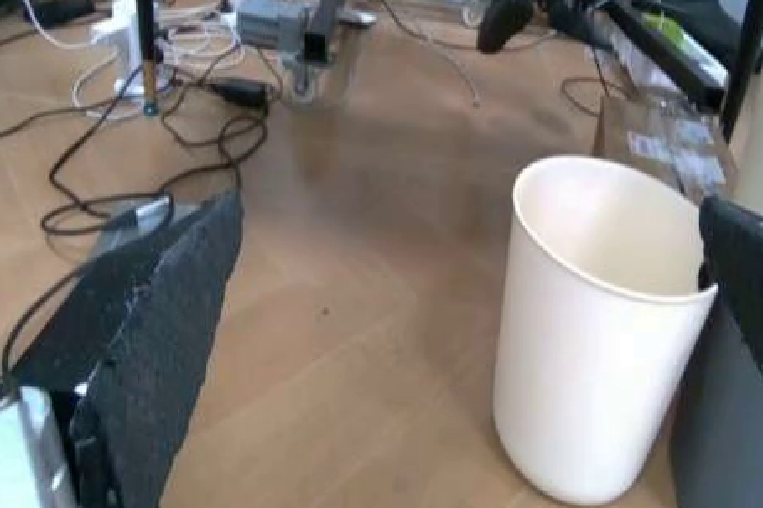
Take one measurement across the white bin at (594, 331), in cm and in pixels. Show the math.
True size ≈ 19.2 cm
Opposite edges: (502, 322), (694, 342)
Size in pixels = √((694 - 502)² + (342 - 322)²) = 193 px
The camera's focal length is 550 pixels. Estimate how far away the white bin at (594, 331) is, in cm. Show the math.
Depth = focal length × true size / size in pixels = 550 × 19.2 / 193 = 54.7 cm
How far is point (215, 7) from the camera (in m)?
1.657
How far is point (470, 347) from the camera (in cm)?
80.1
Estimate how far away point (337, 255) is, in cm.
92.4
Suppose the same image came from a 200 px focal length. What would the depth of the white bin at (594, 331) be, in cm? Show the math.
Depth = focal length × true size / size in pixels = 200 × 19.2 / 193 = 19.9 cm
